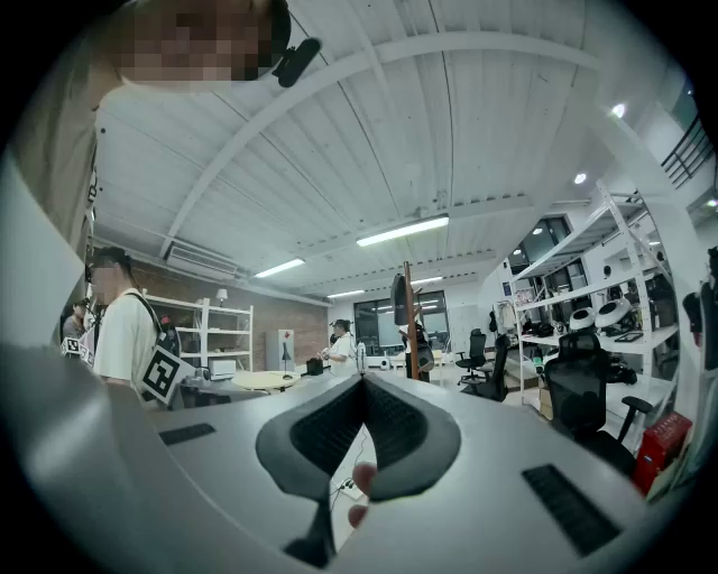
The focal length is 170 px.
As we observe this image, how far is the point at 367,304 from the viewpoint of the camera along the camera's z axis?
235.86 inches

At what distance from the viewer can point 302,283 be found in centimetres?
496.0

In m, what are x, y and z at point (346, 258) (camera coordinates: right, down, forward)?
(-0.395, -0.700, 3.575)

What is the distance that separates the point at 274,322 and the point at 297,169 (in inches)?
162.27

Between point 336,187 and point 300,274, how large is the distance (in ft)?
9.585

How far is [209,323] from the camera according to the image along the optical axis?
9.185 ft

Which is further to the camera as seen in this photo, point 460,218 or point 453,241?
point 453,241

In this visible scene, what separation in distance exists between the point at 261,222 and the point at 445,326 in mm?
5733

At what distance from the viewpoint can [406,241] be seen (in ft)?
9.836

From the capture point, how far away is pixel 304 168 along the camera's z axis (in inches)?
55.79

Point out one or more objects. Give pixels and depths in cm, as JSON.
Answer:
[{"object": "stand", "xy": [413, 340], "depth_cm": 82.2}]

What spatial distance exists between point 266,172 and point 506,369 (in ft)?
17.524

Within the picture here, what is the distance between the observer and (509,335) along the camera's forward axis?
4211mm

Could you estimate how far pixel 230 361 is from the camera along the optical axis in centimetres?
261.4

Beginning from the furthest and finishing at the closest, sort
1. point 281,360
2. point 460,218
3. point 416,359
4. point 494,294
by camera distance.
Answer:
point 494,294, point 281,360, point 460,218, point 416,359

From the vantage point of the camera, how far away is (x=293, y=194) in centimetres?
172.7

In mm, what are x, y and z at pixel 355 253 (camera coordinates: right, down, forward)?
(-191, -752, 3377)

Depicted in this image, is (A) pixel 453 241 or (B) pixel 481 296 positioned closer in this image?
(A) pixel 453 241
